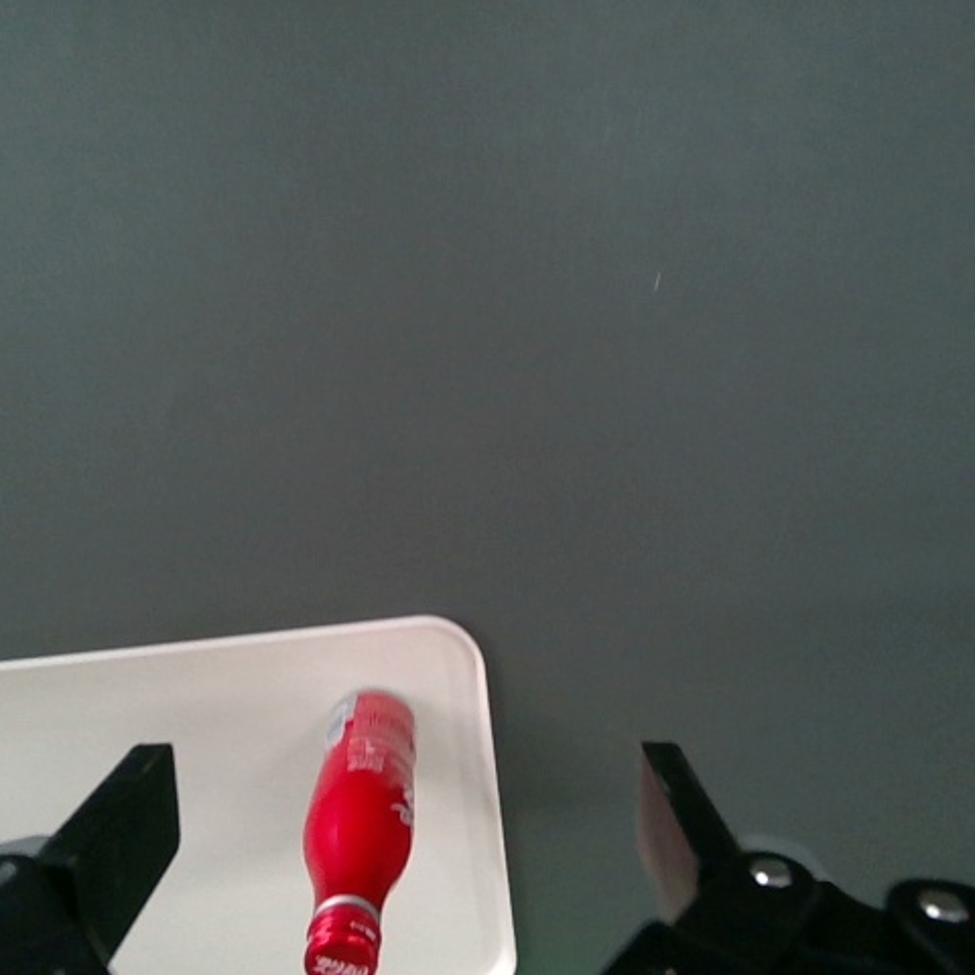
The bottle seen at (360, 811) is positioned to the gripper's left.
The distance from the camera to the bottle seen at (360, 811) is 34.9 cm.
In the wrist camera frame, the gripper points at the bottle seen at (360, 811) by going down.
